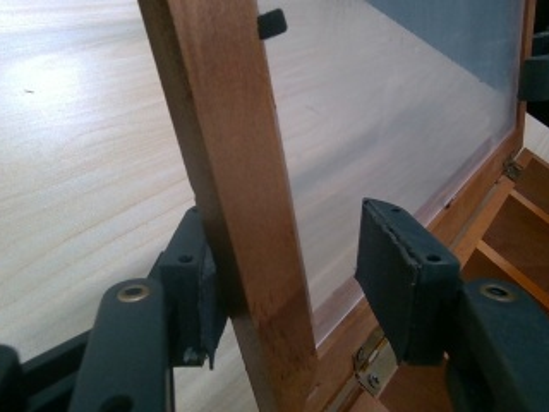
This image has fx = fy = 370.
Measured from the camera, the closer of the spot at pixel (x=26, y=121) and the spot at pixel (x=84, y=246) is the spot at pixel (x=84, y=246).
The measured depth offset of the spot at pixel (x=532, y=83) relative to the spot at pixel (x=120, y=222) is four centimetres.
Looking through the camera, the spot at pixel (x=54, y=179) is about eighteen centimetres away.
